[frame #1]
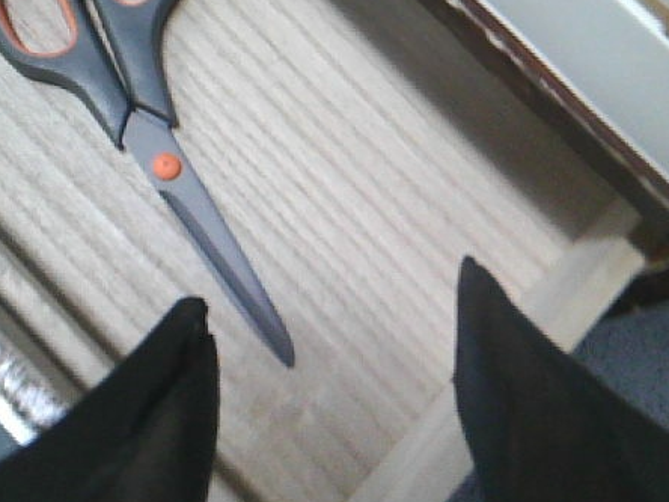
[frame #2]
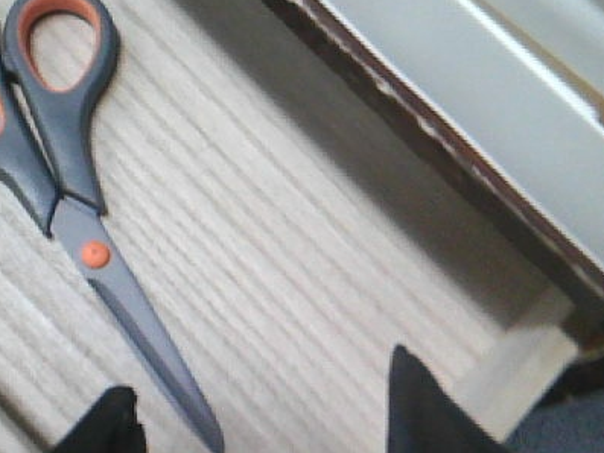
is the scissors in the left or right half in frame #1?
left
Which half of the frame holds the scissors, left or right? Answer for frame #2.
left
